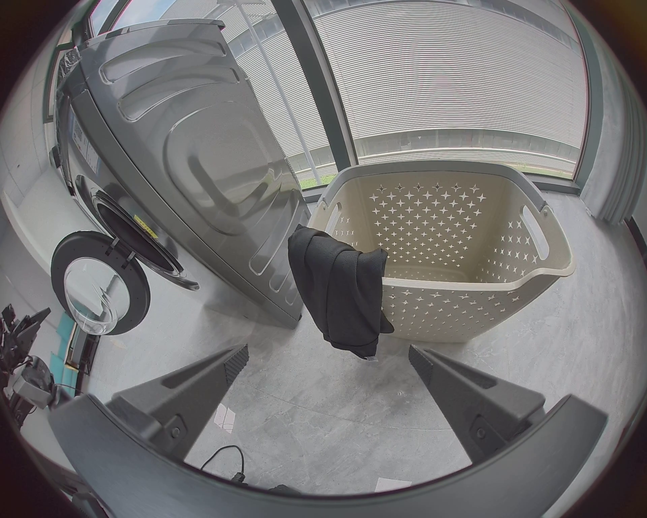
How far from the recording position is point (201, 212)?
0.250m

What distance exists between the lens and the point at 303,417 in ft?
1.205

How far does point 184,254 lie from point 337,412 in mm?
496

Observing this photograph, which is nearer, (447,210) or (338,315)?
(338,315)

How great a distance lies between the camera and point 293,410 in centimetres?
38.5

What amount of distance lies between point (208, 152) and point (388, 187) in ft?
1.195

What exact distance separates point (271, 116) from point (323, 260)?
2.678 ft

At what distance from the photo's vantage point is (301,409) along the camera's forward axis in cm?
38.3

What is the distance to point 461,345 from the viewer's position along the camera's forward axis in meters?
0.350

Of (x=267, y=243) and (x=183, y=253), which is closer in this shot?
(x=183, y=253)

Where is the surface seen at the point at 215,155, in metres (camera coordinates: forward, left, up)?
(0.261, 0.200, 0.188)

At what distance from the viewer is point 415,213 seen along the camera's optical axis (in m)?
0.382

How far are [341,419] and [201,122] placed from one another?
70.8 centimetres

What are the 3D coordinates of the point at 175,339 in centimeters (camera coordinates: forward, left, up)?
(68.4, 77.0, -41.8)

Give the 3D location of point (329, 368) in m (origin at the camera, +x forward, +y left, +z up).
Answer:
(0.437, -0.014, -0.306)

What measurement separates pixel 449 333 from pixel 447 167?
13.48 inches

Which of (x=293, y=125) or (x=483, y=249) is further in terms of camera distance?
(x=293, y=125)

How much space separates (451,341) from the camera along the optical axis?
351mm

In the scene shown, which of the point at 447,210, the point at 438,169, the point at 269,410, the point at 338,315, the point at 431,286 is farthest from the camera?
the point at 269,410

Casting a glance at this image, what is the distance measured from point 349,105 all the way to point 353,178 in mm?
513

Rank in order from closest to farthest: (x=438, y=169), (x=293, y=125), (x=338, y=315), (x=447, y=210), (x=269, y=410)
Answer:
(x=338, y=315), (x=438, y=169), (x=447, y=210), (x=269, y=410), (x=293, y=125)

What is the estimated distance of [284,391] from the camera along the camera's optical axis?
427mm

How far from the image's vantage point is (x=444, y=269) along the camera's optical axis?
488 mm
